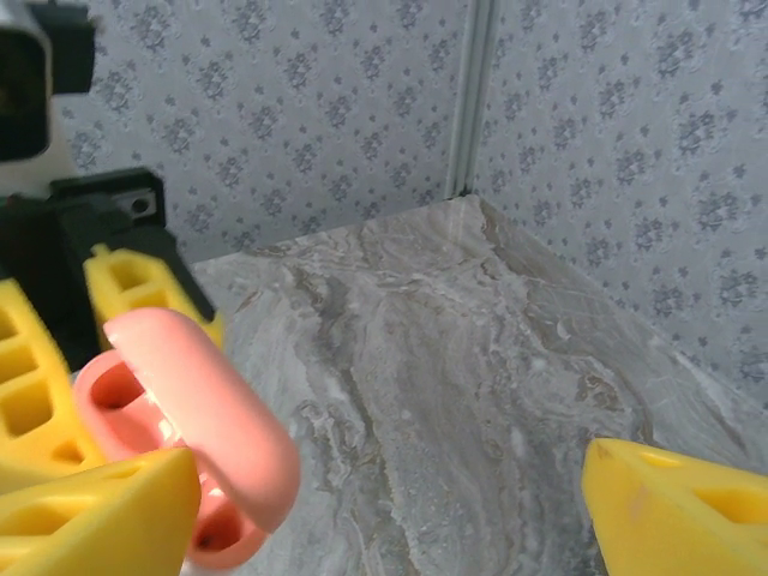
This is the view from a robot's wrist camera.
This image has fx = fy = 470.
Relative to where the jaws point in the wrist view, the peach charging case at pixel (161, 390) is 1.1 cm up.
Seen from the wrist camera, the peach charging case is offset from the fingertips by 4.8 cm to the left.
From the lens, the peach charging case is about 9.7 cm away.
